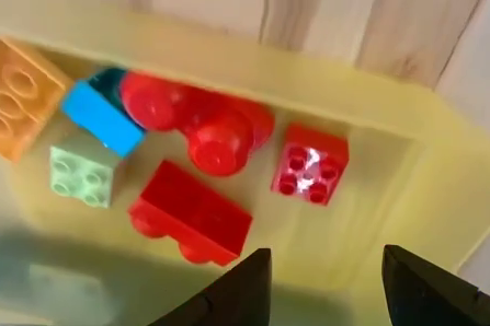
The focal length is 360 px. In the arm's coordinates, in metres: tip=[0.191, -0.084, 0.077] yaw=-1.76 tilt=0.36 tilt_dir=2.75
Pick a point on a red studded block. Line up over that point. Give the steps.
Red studded block: pixel (312, 163)
Spot straight below the gripper: (329, 132)
Error right in the image ≈ -0.007 m
Error up in the image ≈ -0.011 m
Image right, in the arm's axes = (cos(yaw), sin(yaw)) = (cos(-1.76), sin(-1.76)) = (-0.188, -0.982)
Image up, in the arm's axes = (-sin(yaw), cos(yaw)) = (0.982, -0.188)
Move = error right × image right + error up × image up = -0.007 × (-0.188, -0.982) + (-0.011) × (0.982, -0.188) = (-0.009, 0.009) m
Target = tip + move = (0.191, -0.084) + (-0.009, 0.009) = (0.182, -0.075) m
Distance to move = √((-0.009)² + 0.009²) = 0.013 m
Lined up to begin with (within 0.02 m)? 0.013 < 0.02, so yes
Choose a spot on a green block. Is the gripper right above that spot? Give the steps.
Green block: pixel (84, 163)
Spot straight below the gripper: (329, 132)
Error right in the image ≈ -0.123 m
Error up in the image ≈ -0.015 m
Image right, in the arm's axes = (cos(yaw), sin(yaw)) = (cos(-1.76), sin(-1.76)) = (-0.188, -0.982)
Image up, in the arm's axes = (-sin(yaw), cos(yaw)) = (0.982, -0.188)
Move = error right × image right + error up × image up = -0.123 × (-0.188, -0.982) + (-0.015) × (0.982, -0.188) = (0.008, 0.124) m
Target = tip + move = (0.191, -0.084) + (0.008, 0.124) = (0.199, 0.040) m
Distance to move = √(0.008² + 0.124²) = 0.124 m
Lined up (within 0.02 m)? 0.124 ≥ 0.02, so no
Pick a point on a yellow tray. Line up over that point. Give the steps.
Yellow tray: pixel (53, 267)
Spot straight below the gripper: (329, 132)
Error right in the image ≈ -0.186 m
Error up in the image ≈ -0.108 m
Image right, in the arm's axes = (cos(yaw), sin(yaw)) = (cos(-1.76), sin(-1.76)) = (-0.188, -0.982)
Image up, in the arm's axes = (-sin(yaw), cos(yaw)) = (0.982, -0.188)
Move = error right × image right + error up × image up = -0.186 × (-0.188, -0.982) + (-0.108) × (0.982, -0.188) = (-0.071, 0.203) m
Target = tip + move = (0.191, -0.084) + (-0.071, 0.203) = (0.120, 0.119) m
Distance to move = √((-0.071)² + 0.203²) = 0.215 m
Lined up to begin with (within 0.02 m)? 0.215 ≥ 0.02, so no
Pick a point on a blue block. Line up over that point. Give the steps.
Blue block: pixel (91, 106)
Spot straight below the gripper: (329, 132)
Error right in the image ≈ -0.100 m
Error up in the image ≈ 0.022 m
Image right, in the arm's axes = (cos(yaw), sin(yaw)) = (cos(-1.76), sin(-1.76)) = (-0.188, -0.982)
Image up, in the arm's axes = (-sin(yaw), cos(yaw)) = (0.982, -0.188)
Move = error right × image right + error up × image up = -0.100 × (-0.188, -0.982) + 0.022 × (0.982, -0.188) = (0.040, 0.094) m
Target = tip + move = (0.191, -0.084) + (0.040, 0.094) = (0.231, 0.010) m
Distance to move = √(0.040² + 0.094²) = 0.102 m
Lined up to begin with (within 0.02 m)? 0.102 ≥ 0.02, so no
